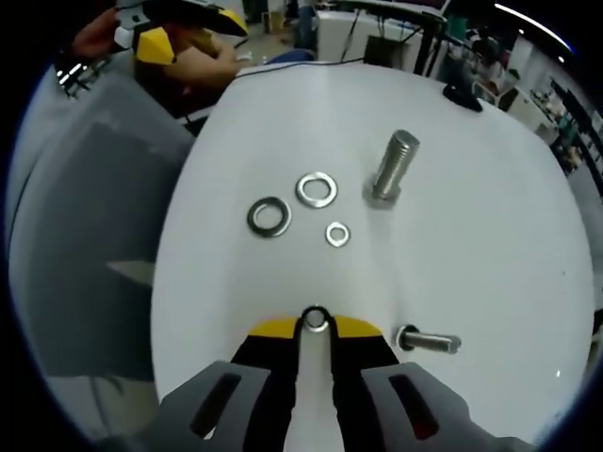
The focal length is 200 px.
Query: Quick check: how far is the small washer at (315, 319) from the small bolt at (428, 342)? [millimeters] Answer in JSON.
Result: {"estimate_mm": 75}
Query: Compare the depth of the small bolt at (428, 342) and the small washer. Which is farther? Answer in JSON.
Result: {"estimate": "small washer"}
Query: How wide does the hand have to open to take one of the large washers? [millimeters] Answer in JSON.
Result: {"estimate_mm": 36}
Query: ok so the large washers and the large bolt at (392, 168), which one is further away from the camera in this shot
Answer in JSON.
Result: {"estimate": "large washers"}
